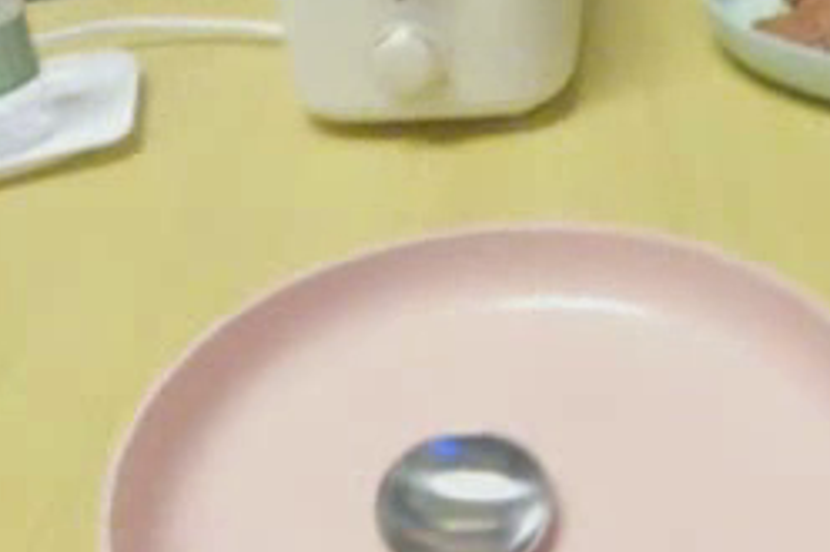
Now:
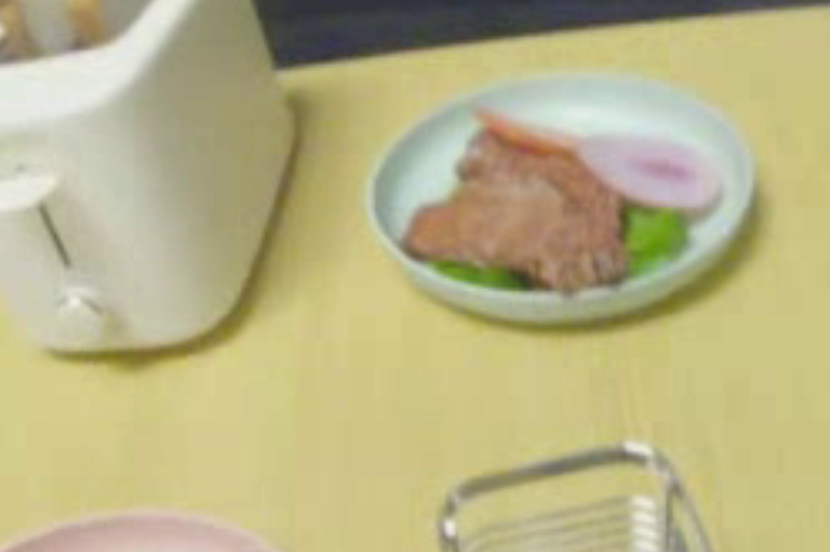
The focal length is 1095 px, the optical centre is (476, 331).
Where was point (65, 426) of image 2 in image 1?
[341, 205]
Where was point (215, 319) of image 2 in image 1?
[545, 94]
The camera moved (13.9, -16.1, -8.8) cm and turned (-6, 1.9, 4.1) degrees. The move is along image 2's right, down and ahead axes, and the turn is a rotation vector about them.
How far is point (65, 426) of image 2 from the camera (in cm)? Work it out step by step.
In image 1: (341, 205)
Lens distortion: too large to triangulate
Depth ≈ 52.5 cm
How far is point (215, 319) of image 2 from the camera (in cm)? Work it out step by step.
In image 1: (545, 94)
Lens distortion: too large to triangulate
Depth ≈ 55.0 cm
